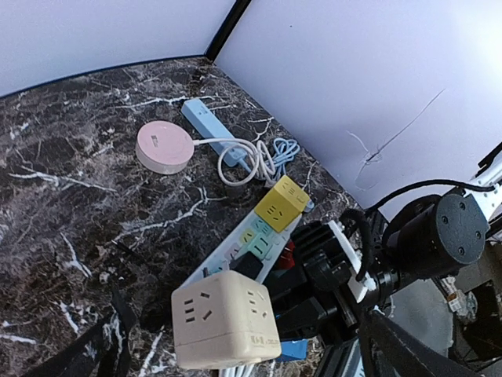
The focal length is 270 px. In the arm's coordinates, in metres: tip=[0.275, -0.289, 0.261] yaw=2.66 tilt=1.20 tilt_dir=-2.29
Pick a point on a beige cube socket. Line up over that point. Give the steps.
Beige cube socket: at (223, 321)
Spot straight below the gripper: (182, 349)
Gap right in the picture ≈ 0.015 m
Gap up in the picture ≈ 0.017 m
Picture right, in the arm's axes = (cos(yaw), sin(yaw)) = (cos(2.66), sin(2.66)) = (-0.886, 0.463)
Picture up, in the arm's axes = (-sin(yaw), cos(yaw)) = (-0.463, -0.886)
Move = gap right · picture right + gap up · picture up = 0.015 · (-0.886, 0.463) + 0.017 · (-0.463, -0.886) = (-0.021, -0.008) m
Goal = tip + move = (0.275, -0.289) + (-0.021, -0.008) = (0.254, -0.297) m
Length of the move = √((-0.021)² + (-0.008)²) = 0.022 m
Lined up before the move (within 0.02 m)? 0.022 ≥ 0.02, so no
